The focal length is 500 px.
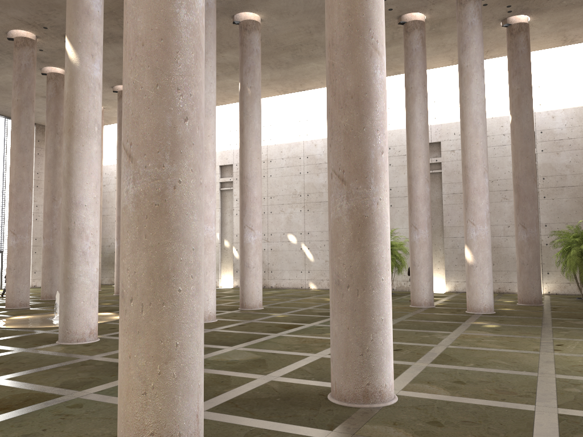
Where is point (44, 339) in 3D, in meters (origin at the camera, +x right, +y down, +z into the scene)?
(-5.54, 2.73, 11.33)

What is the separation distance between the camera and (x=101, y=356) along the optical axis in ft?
30.7

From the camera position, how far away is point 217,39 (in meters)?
20.2

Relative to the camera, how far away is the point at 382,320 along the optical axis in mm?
6225

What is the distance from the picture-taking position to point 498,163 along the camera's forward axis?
23.5 meters

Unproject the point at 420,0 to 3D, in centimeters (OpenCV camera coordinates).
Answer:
(441, -746, 1726)

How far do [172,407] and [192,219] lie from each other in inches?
67.1

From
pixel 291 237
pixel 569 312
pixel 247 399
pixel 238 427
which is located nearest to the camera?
pixel 238 427

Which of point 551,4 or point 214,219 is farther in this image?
point 551,4

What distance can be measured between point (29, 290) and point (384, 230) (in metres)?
17.0

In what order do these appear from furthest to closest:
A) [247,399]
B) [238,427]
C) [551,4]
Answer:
[551,4]
[247,399]
[238,427]

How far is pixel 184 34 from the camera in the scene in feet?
15.9

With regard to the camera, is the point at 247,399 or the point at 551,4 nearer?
the point at 247,399

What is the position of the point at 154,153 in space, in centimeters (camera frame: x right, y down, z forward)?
(-126, -59, 464)

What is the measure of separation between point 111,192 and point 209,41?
73.9ft

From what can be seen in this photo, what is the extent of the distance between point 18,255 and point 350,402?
16.6 metres

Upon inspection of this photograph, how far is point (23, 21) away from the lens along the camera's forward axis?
18.5 meters

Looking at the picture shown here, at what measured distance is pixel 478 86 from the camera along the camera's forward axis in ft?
52.5

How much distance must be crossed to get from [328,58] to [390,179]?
64.6 feet

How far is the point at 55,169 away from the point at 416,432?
21.7 m

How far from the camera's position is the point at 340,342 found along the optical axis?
6.27 metres

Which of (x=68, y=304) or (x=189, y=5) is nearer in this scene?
(x=189, y=5)

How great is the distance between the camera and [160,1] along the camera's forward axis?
4.75 m
